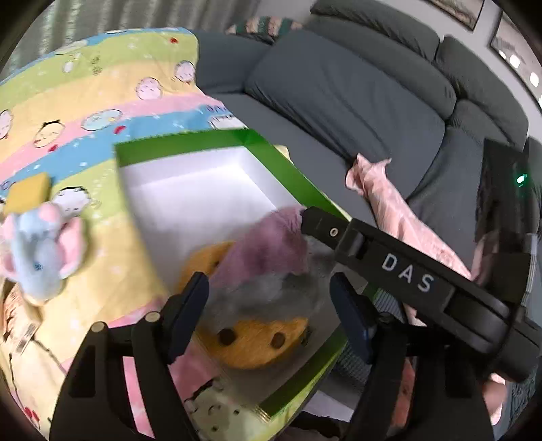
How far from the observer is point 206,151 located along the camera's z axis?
0.264 m

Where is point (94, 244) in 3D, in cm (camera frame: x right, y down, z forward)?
(-20.1, 2.4, 17.1)

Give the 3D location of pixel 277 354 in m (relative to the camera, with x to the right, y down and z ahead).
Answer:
(0.005, 0.109, 0.148)

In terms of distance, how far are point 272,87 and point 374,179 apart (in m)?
0.440

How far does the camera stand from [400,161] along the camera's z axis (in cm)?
50.0

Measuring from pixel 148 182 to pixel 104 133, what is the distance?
0.664 feet

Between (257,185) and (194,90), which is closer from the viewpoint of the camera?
(257,185)

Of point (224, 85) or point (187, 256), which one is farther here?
point (224, 85)

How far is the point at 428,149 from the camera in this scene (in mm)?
475

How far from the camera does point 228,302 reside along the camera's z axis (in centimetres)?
15.5

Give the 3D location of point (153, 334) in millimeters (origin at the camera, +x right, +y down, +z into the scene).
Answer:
(-45, 43, 62)

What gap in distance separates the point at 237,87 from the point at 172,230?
677 millimetres

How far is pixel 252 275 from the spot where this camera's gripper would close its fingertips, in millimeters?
32

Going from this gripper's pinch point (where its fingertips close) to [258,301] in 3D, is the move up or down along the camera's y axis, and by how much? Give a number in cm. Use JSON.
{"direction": "down", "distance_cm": 2.9}

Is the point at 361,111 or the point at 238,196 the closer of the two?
the point at 238,196

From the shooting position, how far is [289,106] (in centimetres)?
57.4

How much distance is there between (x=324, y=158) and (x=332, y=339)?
461 mm

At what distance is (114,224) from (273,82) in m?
0.628

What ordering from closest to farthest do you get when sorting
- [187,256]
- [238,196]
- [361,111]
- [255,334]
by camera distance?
1. [255,334]
2. [187,256]
3. [238,196]
4. [361,111]

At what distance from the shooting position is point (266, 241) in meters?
0.159

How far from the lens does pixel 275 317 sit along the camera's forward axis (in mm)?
164

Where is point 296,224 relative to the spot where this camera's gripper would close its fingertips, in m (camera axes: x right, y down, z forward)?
(0.019, -0.034, 0.031)

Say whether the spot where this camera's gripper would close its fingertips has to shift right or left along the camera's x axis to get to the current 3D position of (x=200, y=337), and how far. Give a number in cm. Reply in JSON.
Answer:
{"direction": "left", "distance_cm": 5.6}

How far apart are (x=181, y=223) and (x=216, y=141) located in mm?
121

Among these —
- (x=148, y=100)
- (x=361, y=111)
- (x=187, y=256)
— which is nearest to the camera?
(x=187, y=256)

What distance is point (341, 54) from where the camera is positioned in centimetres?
50.7

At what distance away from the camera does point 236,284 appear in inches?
6.13
